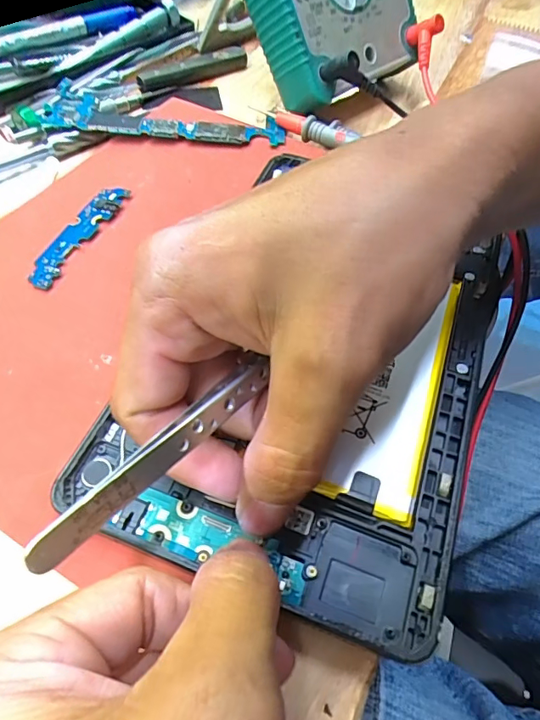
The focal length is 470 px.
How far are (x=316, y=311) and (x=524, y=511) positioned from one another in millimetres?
213

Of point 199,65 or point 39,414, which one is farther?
point 199,65

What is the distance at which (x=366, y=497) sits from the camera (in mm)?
158

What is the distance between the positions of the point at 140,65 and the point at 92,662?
1.136 feet

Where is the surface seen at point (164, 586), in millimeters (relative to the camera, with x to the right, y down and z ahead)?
(-28, 59, 124)

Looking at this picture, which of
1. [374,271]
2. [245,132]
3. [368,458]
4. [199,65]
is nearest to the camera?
[374,271]

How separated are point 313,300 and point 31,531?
11.4 cm

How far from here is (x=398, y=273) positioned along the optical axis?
0.385 ft

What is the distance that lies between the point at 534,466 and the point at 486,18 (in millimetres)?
394

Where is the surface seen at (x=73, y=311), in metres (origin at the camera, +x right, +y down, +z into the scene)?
(-0.084, -0.021, 0.202)

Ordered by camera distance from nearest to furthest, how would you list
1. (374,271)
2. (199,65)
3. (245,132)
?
(374,271), (245,132), (199,65)

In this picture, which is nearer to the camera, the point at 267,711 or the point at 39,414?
the point at 267,711

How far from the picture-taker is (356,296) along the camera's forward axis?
0.378ft

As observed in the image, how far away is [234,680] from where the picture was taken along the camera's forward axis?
82mm

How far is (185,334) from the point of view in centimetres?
12.6

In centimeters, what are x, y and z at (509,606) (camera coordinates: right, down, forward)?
(14.3, 14.8, 28.4)

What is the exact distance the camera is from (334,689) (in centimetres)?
13.6

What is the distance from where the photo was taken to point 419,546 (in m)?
0.15

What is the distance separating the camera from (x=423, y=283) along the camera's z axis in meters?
0.12

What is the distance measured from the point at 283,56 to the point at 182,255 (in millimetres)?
214

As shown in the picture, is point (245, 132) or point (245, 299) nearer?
point (245, 299)

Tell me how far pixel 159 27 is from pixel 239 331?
31.8 cm

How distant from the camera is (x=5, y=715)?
0.08 meters
